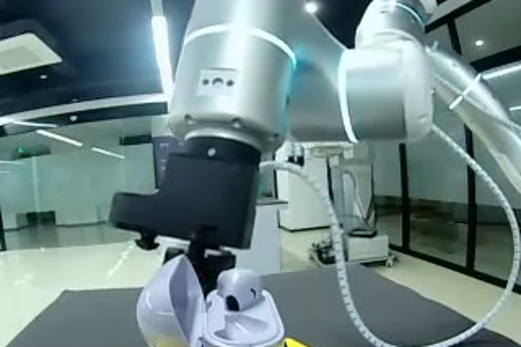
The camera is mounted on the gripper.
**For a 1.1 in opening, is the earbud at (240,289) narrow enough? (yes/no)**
Yes

